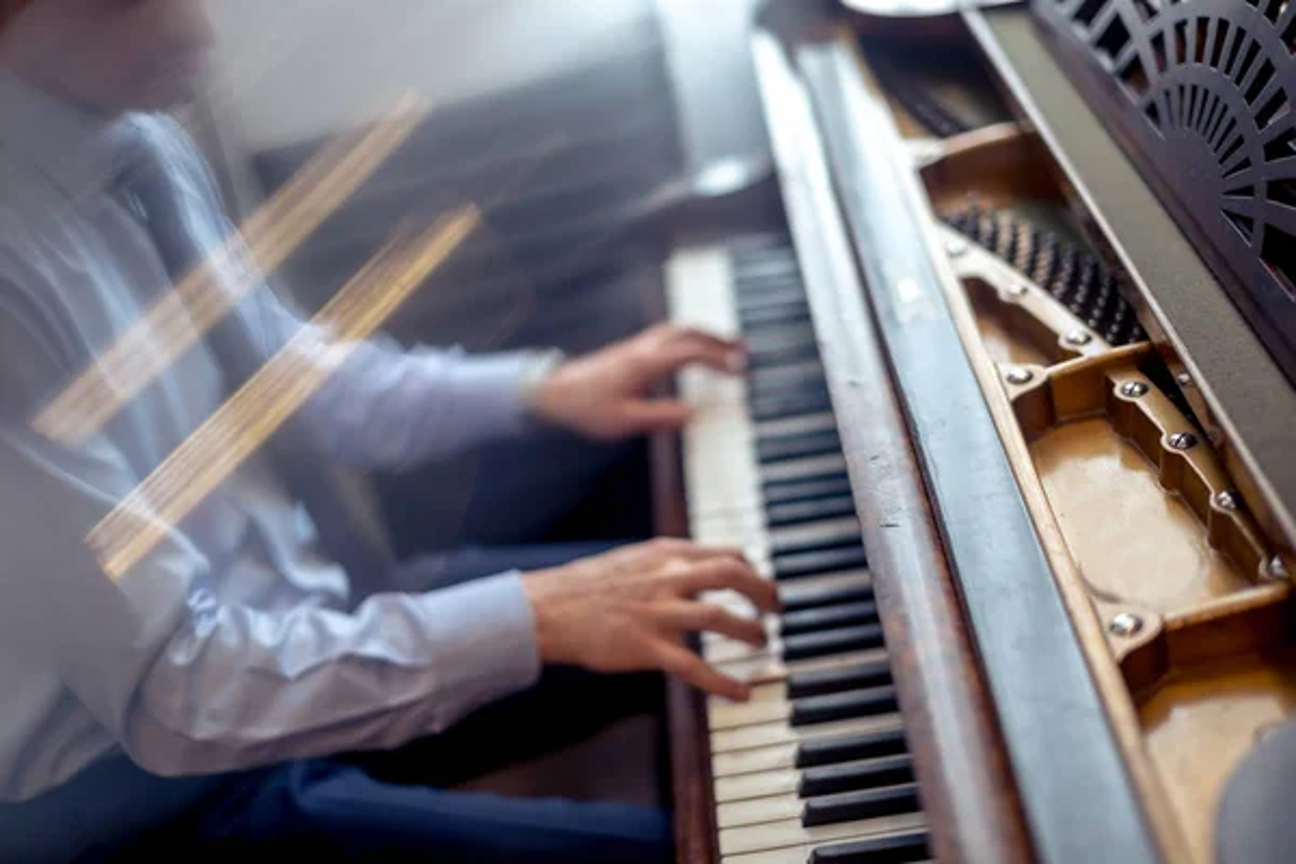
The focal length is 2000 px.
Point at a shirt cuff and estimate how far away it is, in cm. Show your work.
Location: (482, 642)
Opposite edges: (471, 711), (489, 577)
Size in pixels = sqrt((489 - 471)^2 + (711 - 577)^2) = 135 px
Actual size: about 10.0 cm
Depth = focal length * actual size / size in pixels = 2000 * 10.0 / 135 = 148.1 cm
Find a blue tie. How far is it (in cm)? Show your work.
Location: (243, 366)
Opposite edges: (126, 145), (372, 590)
Size in pixels = sqrt((372 - 126)^2 + (590 - 145)^2) = 508 px
Actual size: about 40.3 cm
Depth = focal length * actual size / size in pixels = 2000 * 40.3 / 508 = 158.7 cm
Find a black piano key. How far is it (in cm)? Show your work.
Location: (860, 806)
Opposite edges: (802, 815), (916, 795)
Size in pixels = sqrt((916 - 802)^2 + (815 - 795)^2) = 116 px
Actual size: about 7.9 cm
Depth = focal length * actual size / size in pixels = 2000 * 7.9 / 116 = 136.2 cm
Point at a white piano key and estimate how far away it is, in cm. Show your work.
Location: (808, 834)
Opposite edges: (720, 843), (925, 821)
Size in pixels = sqrt((925 - 720)^2 + (843 - 821)^2) = 206 px
Actual size: about 14.1 cm
Depth = focal length * actual size / size in pixels = 2000 * 14.1 / 206 = 136.9 cm
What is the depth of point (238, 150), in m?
1.89
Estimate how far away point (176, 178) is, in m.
1.54
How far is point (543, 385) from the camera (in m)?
1.82
